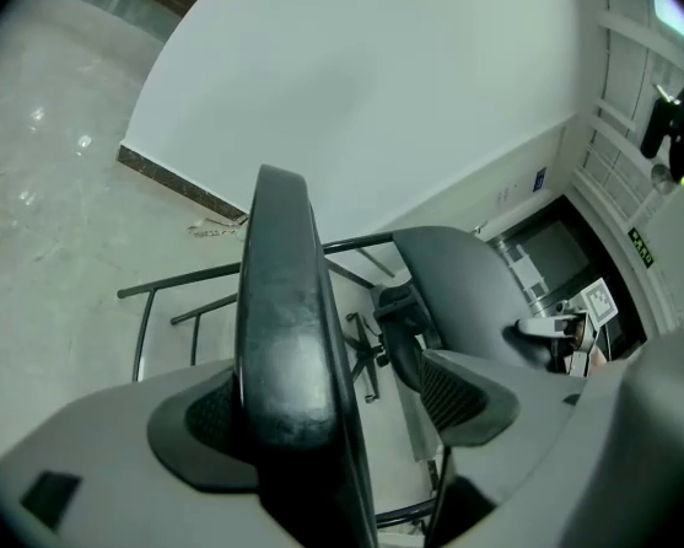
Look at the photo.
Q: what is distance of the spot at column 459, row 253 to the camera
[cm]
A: 29.8cm
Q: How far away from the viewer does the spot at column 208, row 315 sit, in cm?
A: 63.6cm
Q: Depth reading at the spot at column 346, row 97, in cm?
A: 54.0cm
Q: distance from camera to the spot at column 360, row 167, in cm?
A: 83.1cm
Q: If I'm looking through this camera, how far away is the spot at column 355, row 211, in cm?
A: 107.7cm
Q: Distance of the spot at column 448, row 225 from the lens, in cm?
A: 143.8cm
